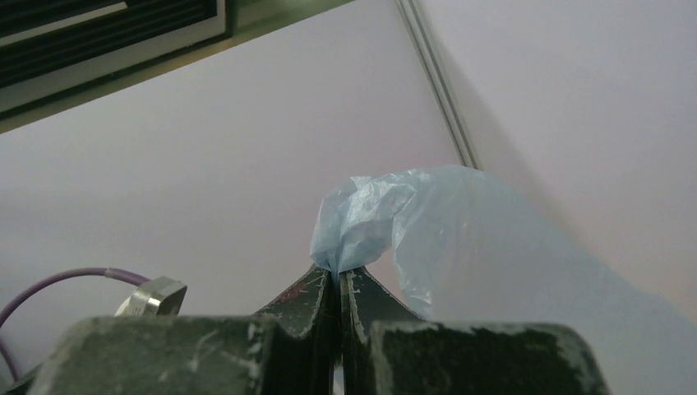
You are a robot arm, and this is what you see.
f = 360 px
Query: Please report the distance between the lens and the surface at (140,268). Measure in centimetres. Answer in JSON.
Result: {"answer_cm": 66.7}
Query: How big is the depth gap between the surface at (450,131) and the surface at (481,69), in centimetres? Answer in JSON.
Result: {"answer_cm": 13.3}
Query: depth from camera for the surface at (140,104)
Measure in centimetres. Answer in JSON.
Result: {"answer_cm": 65.1}
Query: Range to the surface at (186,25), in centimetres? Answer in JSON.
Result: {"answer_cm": 276.0}
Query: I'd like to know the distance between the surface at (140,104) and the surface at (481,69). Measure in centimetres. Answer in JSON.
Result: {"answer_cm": 66.3}
